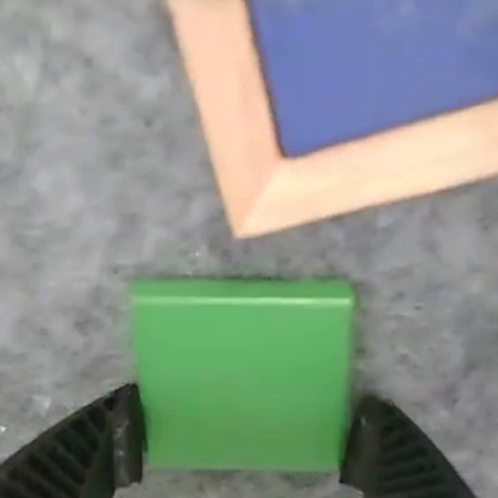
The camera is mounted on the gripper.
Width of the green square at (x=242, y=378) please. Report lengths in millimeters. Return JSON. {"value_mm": 40}
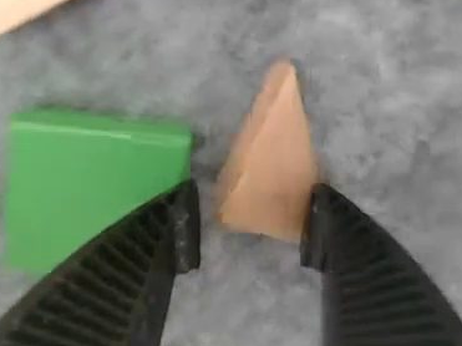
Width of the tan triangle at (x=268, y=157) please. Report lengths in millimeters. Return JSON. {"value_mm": 20}
